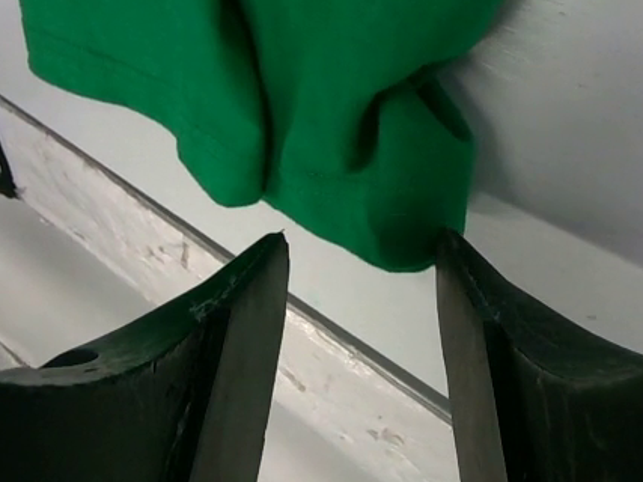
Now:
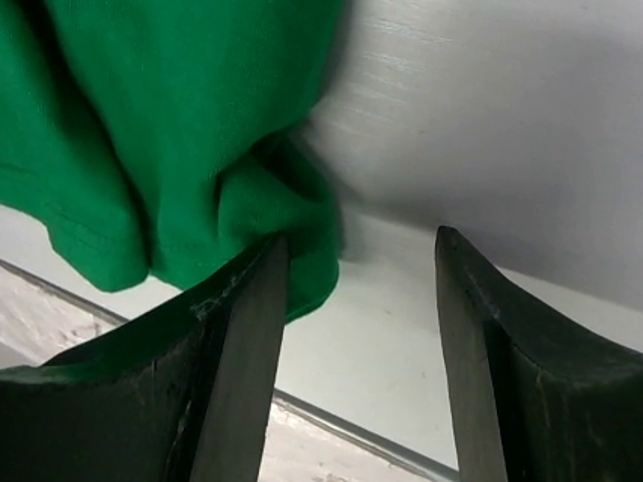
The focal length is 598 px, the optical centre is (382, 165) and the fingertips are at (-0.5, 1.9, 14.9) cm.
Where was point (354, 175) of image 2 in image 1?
[501, 121]
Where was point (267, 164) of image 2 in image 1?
[420, 95]
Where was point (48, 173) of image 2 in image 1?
[189, 82]
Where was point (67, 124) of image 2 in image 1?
[224, 33]
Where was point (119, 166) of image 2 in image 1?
[260, 84]
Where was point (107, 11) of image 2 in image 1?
out of view
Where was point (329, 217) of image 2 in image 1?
[469, 157]
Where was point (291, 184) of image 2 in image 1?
[440, 118]
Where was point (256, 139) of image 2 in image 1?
[418, 65]
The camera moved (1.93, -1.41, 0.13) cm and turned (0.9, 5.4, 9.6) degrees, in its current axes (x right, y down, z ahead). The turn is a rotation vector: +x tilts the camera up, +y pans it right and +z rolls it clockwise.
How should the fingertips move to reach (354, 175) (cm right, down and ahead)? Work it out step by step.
Match in image 1: (501, 121)
Lens distortion: small
With the camera's turn undone = (501, 121) rotated by (-0.9, -5.4, -9.6) degrees = (435, 117)
Disparity in x = 435 - 354 = 81 px
Pixels from centre = 435 - 382 = 53 px
Depth = (focal length × move right - pixels from centre × move ahead) / disparity = (598 × 1.93 - 53 × 0.13) / 81 = (1154.14 - 6.89) / 81 = 1147.25 / 81 = 14.2 cm
Right of the camera = (x - centre x) × depth / focal length = (354 - 382) × 14.2 / 598 = -0.7 cm
Down from the camera = (y - centre y) × depth / focal length = (175 - 165) × 14.2 / 598 = 0.2 cm
From the fingertips = (right, down, depth) - fingertips = (-0.7, 0.2, 14.2) - (-0.5, 1.9, 14.9) = (-0.2, -1.7, -0.7) cm
Between the fingers? maybe
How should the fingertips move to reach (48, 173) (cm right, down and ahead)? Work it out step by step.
Match in image 1: (189, 82)
Lens distortion: small
With the camera's turn undone = (189, 82) rotated by (-0.9, -5.4, -9.6) degrees = (114, 128)
Disparity in x = 114 - 48 = 66 px
Pixels from centre = 114 - 382 = -268 px
Depth = (focal length × move right - pixels from centre × move ahead) / disparity = (598 × 1.93 - (-268) × 0.13) / 66 = (1154.14 - (-34.84)) / 66 = 1188.98 / 66 = 18.0 cm
Right of the camera = (x - centre x) × depth / focal length = (48 - 382) × 18.0 / 598 = -10.1 cm
Down from the camera = (y - centre y) × depth / focal length = (173 - 165) × 18.0 / 598 = 0.2 cm
From the fingertips = (right, down, depth) - fingertips = (-10.1, 0.2, 18.0) - (-0.5, 1.9, 14.9) = (-9.6, -1.7, 3.1) cm
Between the fingers? no
